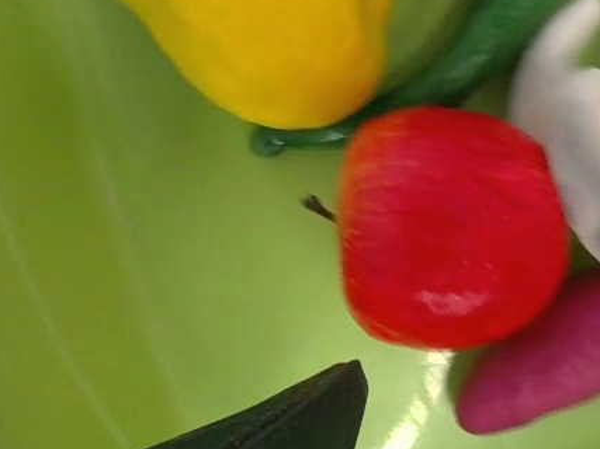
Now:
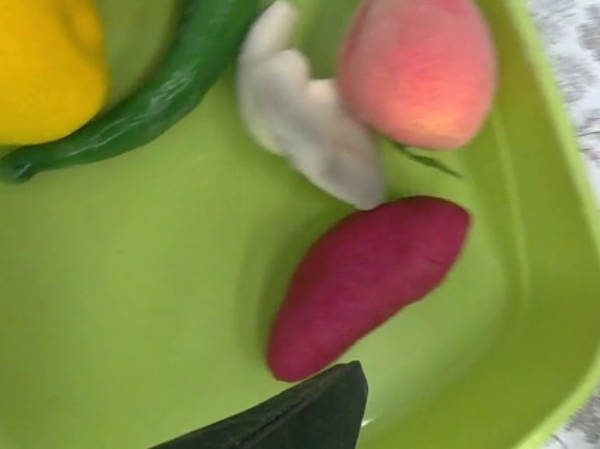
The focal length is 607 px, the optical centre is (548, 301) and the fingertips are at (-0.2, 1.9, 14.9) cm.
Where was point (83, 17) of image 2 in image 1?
out of view
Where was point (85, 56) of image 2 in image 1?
[366, 45]
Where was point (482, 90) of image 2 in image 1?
out of view
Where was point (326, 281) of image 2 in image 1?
[548, 347]
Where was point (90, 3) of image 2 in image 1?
out of view
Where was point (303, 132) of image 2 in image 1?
[590, 183]
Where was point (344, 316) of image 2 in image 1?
[555, 389]
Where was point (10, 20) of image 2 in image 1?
[309, 7]
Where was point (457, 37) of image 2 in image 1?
out of view
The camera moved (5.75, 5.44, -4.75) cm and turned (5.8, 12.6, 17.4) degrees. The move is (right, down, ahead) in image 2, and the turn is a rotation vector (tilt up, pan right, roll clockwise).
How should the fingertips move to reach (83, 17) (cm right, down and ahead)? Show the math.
Same point in image 1: out of view, so can't triangulate
Estimated depth ≈ 22.2 cm
Right of the camera ≈ -17.3 cm
Down from the camera ≈ -10.6 cm
From the fingertips = (right, down, depth) − fingertips = (-17.3, -10.6, 22.2) − (-0.2, 1.9, 14.9) = (-17.1, -12.5, 7.3) cm
Would closing now pinch that exact spot? no
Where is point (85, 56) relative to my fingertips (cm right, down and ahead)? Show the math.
Same point in image 1: (366, 45)
Lens distortion: small
Without the rotation = (366, 45) rotated by (-5.8, -12.6, -17.4) degrees = (151, 181)
Shift in y = 181 − 56 = 125 px
Pixels from centre = 181 − 301 = -120 px
Depth = (focal length × move down − pixels from centre × move ahead) / shift = (607 × 5.44 − (-120) × (-4.75)) / 125 = (3302.08 − 570) / 125 = 2732.08 / 125 = 21.9 cm
Right of the camera ≈ -17.0 cm
Down from the camera ≈ -8.9 cm
From the fingertips = (right, down, depth) − fingertips = (-17.0, -8.9, 21.9) − (-0.2, 1.9, 14.9) = (-16.8, -10.8, 7.0) cm
Would closing now pinch that exact spot? no
